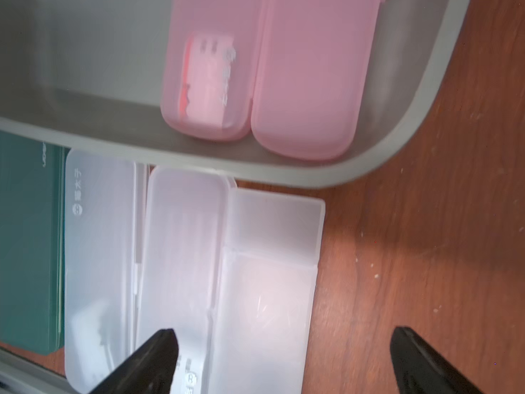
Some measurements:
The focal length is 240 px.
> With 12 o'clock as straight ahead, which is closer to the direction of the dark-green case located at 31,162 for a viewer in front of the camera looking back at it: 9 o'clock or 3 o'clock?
3 o'clock
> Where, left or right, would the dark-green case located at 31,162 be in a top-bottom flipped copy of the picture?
left
